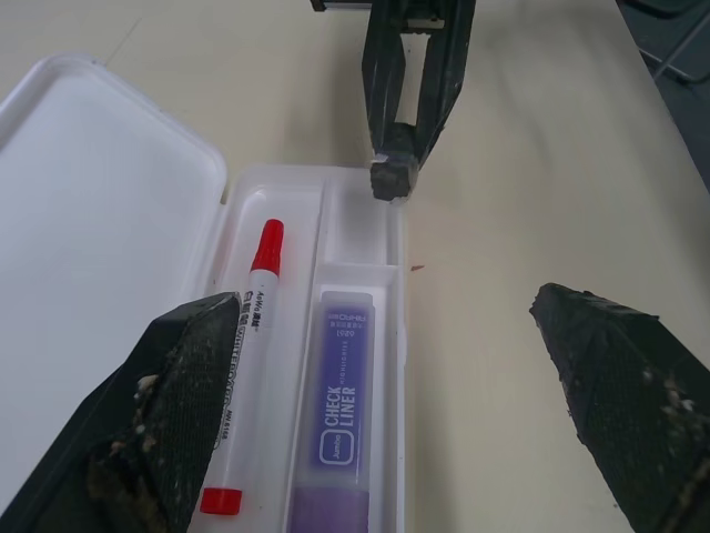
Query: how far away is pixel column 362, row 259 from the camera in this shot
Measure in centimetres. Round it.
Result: 21cm
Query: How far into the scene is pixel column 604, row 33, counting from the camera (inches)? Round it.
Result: 13in
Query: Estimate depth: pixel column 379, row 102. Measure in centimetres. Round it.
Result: 17cm
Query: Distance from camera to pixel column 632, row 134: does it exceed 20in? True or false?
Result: false
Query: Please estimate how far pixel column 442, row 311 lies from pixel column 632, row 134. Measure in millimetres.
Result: 181mm
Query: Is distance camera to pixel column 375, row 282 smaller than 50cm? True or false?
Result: true
